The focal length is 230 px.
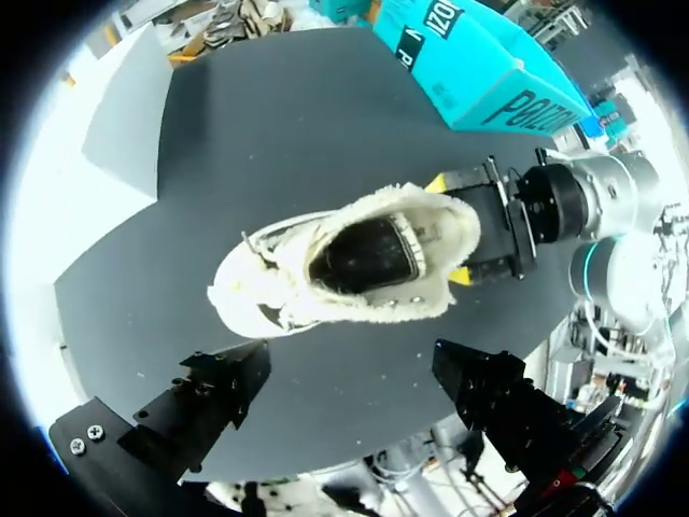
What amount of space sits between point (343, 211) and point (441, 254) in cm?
12.4

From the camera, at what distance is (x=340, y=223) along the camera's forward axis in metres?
0.138

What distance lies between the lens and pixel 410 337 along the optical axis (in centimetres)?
24.2

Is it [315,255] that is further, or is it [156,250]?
[156,250]

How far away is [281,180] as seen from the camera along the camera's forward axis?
0.722 ft

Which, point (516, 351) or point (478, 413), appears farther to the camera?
point (516, 351)

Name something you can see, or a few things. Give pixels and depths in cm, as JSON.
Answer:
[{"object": "shoe", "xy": [345, 270], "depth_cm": 15.9}]

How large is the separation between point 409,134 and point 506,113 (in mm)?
171

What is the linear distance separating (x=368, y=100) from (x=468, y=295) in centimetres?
28.9

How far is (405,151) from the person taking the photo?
0.253 metres

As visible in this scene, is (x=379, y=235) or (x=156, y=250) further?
(x=156, y=250)

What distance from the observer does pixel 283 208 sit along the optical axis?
21.9 centimetres

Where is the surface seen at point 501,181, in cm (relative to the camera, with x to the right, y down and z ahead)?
(15.3, -8.5, 18.5)

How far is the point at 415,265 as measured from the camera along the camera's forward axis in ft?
0.524

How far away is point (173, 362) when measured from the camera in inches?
7.15

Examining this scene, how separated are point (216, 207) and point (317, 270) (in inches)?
5.63

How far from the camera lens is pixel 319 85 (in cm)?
23.4

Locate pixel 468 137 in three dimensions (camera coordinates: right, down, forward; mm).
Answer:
(185, -200, 282)
